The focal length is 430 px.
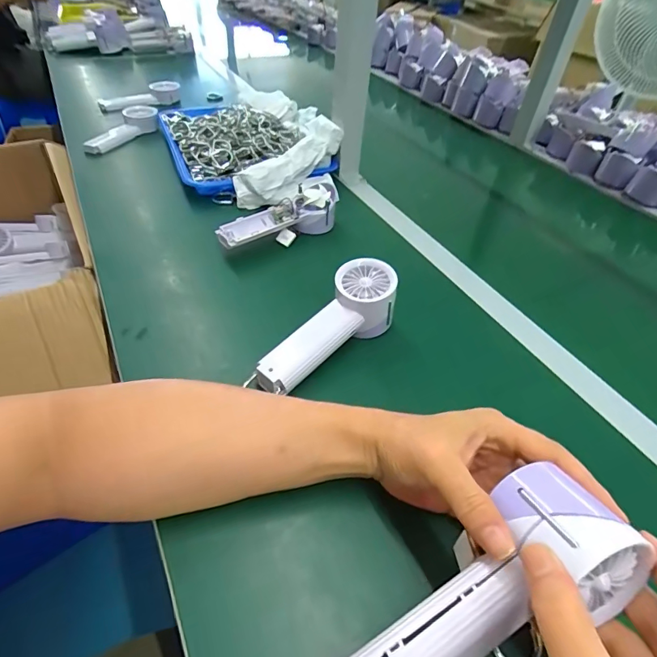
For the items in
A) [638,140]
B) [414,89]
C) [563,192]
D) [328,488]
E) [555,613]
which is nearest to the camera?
[555,613]

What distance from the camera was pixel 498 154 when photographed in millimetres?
991

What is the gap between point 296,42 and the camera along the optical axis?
1.674 meters

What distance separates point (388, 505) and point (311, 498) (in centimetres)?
6.1

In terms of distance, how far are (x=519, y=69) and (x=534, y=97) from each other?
0.392 metres

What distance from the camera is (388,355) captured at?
508 mm

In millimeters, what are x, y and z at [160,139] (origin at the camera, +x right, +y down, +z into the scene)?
(-320, -360, 812)

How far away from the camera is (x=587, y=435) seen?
43.0 centimetres

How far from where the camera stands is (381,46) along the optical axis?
4.092ft

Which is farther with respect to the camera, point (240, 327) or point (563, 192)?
point (563, 192)

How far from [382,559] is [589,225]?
33.47 inches

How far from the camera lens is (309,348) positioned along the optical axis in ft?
1.331

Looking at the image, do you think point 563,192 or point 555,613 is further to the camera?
point 563,192

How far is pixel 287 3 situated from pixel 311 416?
197.2cm

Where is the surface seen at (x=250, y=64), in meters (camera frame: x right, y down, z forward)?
(-0.370, -1.255, 2.023)

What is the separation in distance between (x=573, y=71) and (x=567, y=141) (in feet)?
1.934

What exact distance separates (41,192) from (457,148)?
37.84 inches

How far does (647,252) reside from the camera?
79.9cm

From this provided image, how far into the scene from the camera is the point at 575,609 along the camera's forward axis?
0.183 m

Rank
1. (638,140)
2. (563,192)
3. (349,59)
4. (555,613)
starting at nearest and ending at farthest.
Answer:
(555,613) → (349,59) → (638,140) → (563,192)

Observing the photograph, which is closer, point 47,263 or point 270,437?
point 270,437

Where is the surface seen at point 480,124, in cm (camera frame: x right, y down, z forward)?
(34.9, -46.9, 98.0)

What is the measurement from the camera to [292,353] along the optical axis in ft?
1.319
